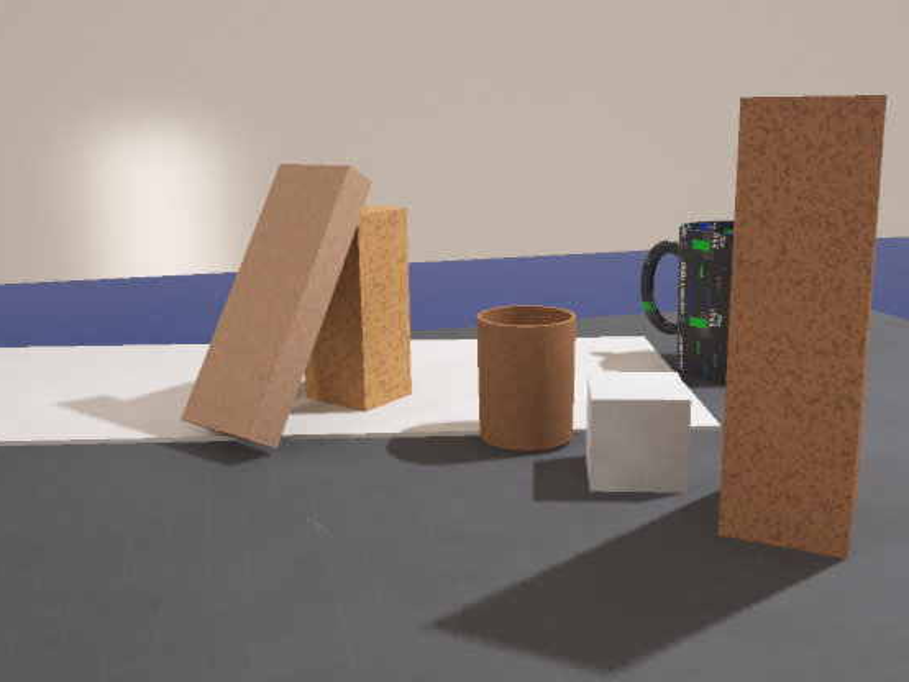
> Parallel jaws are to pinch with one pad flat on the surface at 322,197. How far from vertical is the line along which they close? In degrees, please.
~59°
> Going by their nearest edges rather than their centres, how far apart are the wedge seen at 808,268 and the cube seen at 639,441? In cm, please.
~2.3 cm
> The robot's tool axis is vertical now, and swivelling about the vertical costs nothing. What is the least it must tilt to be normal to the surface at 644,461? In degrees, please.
~90°
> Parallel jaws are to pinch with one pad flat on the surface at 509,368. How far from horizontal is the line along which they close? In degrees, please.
~1°
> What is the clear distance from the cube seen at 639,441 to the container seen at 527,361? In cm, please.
~1.4 cm
